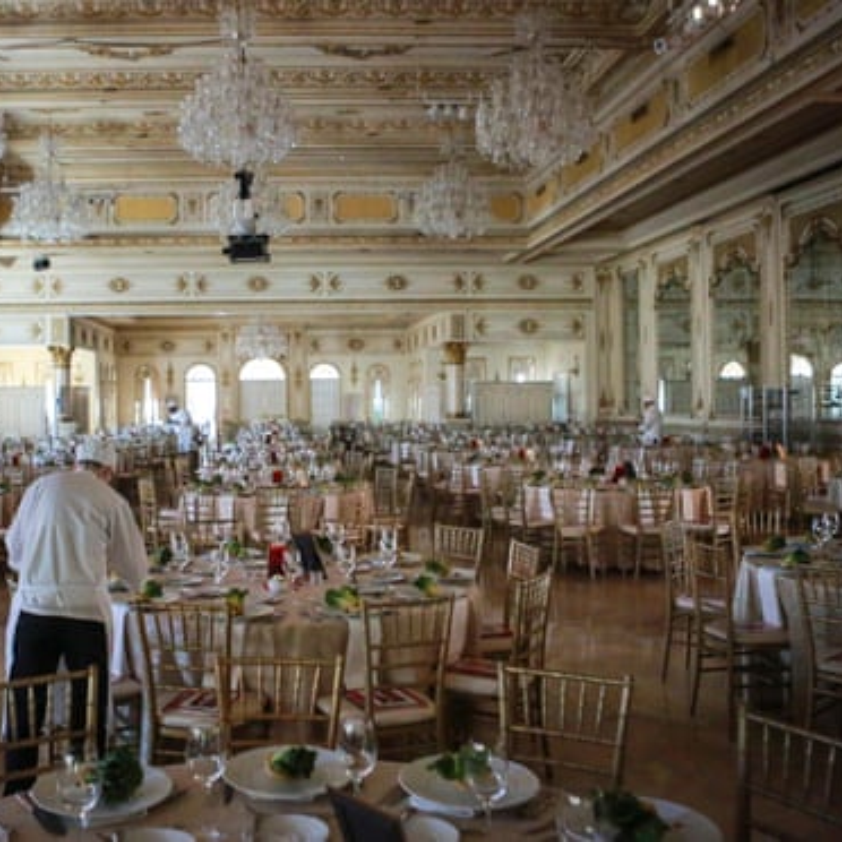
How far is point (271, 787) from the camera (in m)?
2.260
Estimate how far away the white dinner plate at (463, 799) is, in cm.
218.6
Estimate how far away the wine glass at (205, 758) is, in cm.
213.3
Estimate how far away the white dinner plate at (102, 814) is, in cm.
216.2
